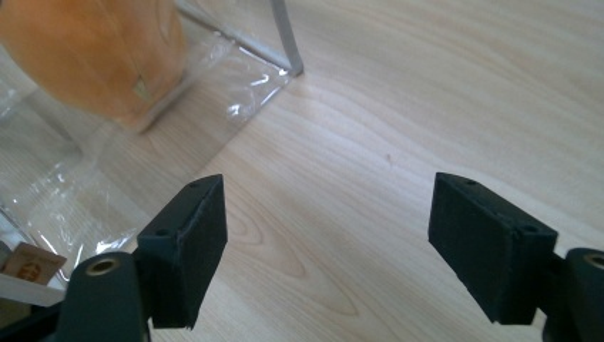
the spot at column 496, row 64 distance from viewpoint (cm)	24.6
depth offset the spot at column 502, row 76 relative to the spot at column 553, row 267 (cm)	17.5
camera range to the small tan tag seen at column 26, row 262 (cm)	17.5
the spot at column 114, row 194 camera depth (cm)	24.1
farther of the spot at column 393, row 120 and the spot at column 154, row 305	spot at column 393, row 120
the spot at column 187, row 225 z distance from camera (cm)	7.1
